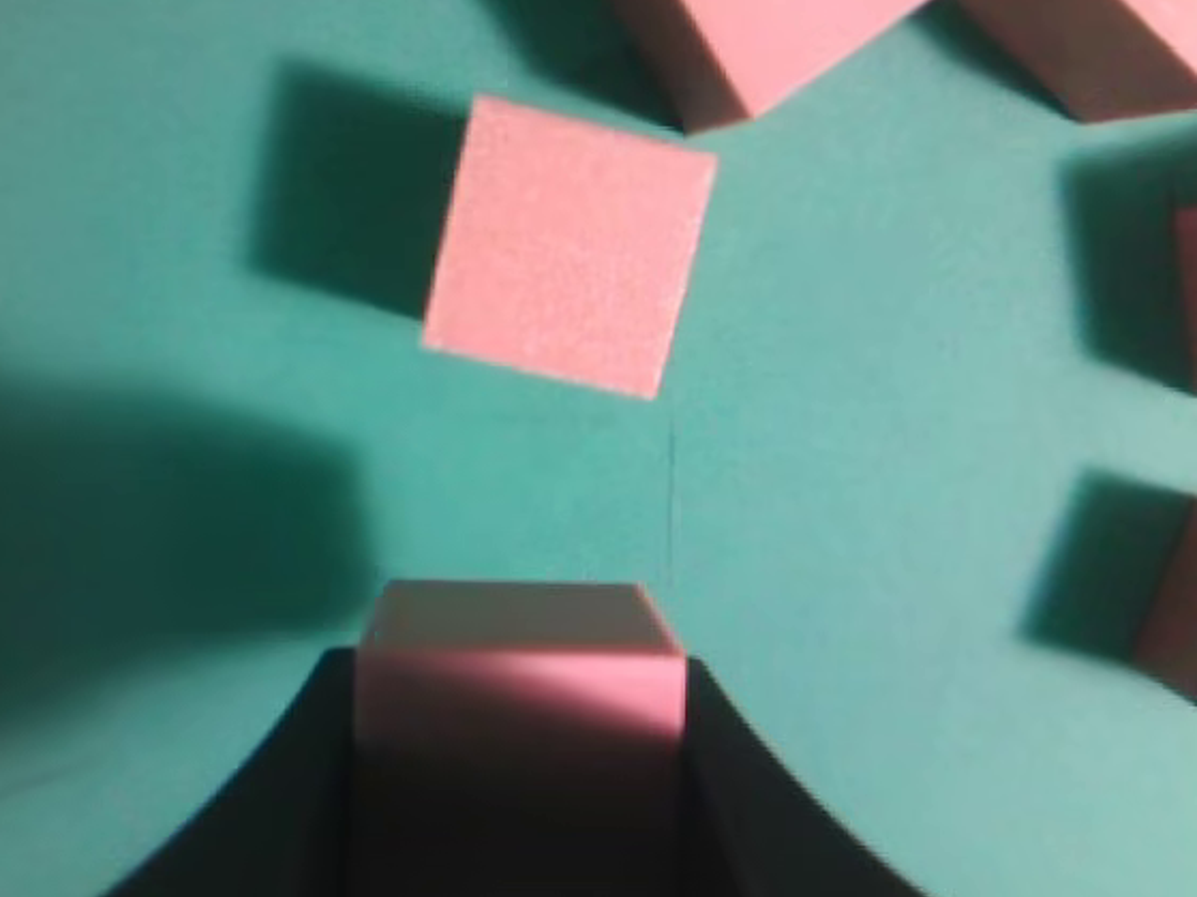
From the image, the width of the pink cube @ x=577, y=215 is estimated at 3 centimeters.
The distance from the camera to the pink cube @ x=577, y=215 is 13 centimeters.
